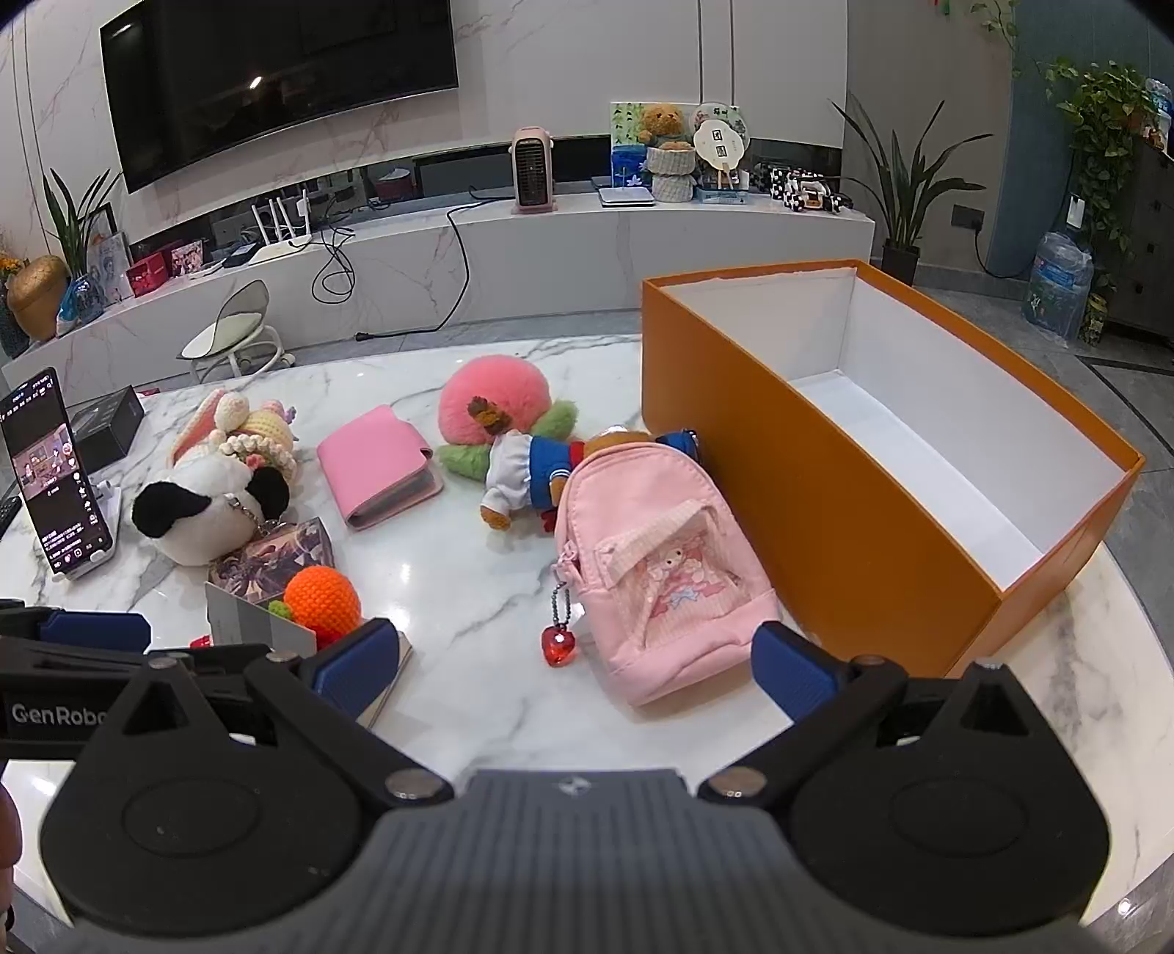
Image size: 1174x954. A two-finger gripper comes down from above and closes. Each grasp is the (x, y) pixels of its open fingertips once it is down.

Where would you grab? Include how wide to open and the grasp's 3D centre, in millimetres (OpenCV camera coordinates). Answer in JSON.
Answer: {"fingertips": [[508, 649], [609, 643]], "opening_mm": 53, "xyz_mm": [-10, 80, 280]}

